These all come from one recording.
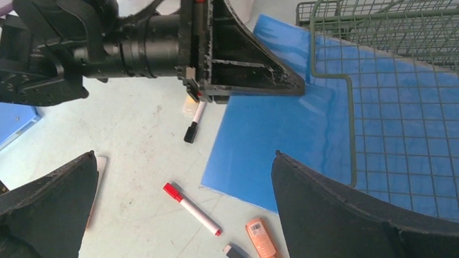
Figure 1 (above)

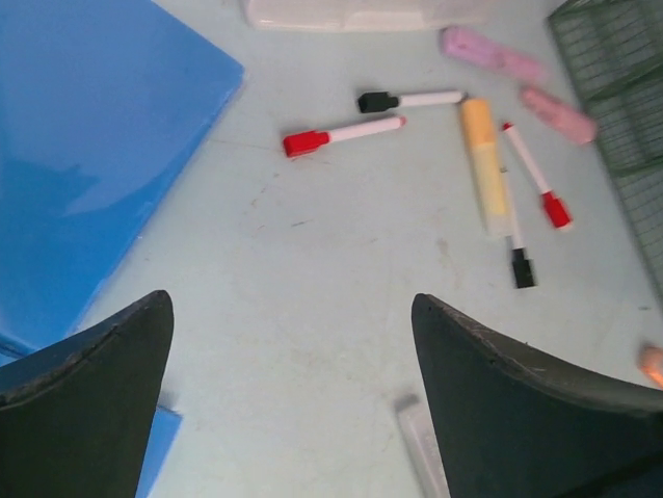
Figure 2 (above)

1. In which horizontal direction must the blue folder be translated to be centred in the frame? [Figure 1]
left
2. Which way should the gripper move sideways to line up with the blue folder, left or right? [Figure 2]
left
